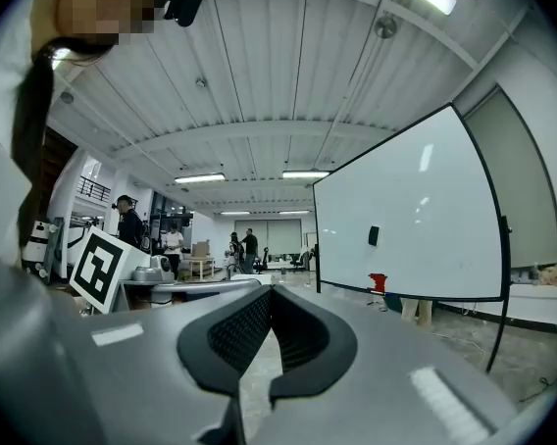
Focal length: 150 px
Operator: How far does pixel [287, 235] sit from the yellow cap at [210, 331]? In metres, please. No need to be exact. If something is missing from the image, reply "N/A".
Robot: N/A
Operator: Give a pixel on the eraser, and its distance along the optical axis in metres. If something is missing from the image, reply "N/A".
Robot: [375, 234], 0.7 m
